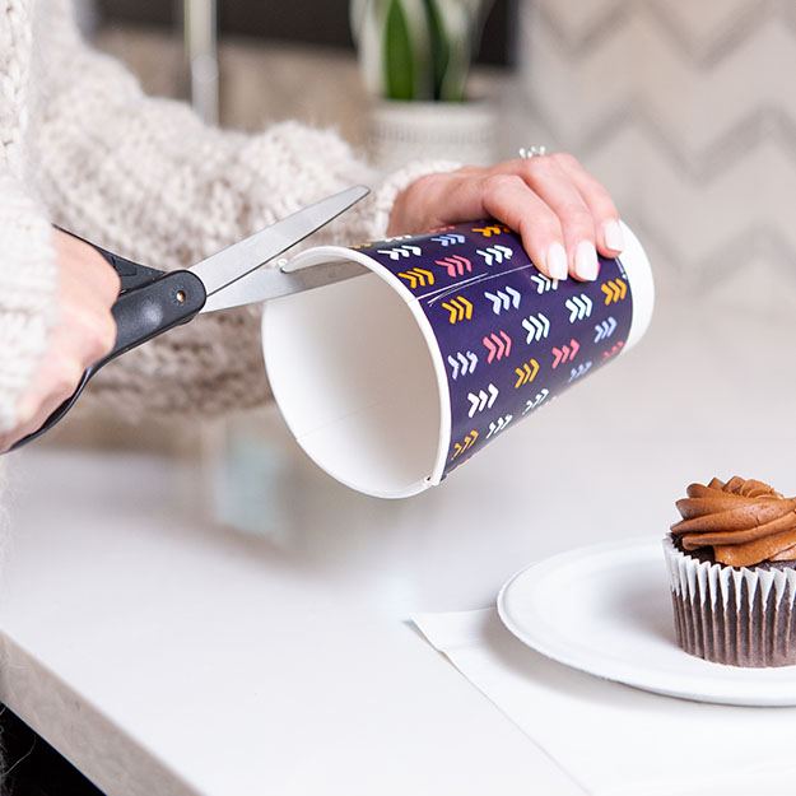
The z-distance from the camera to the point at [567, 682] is 0.746 m.
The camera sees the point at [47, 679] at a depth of 0.764 m.
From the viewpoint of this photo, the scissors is 0.772 m away.
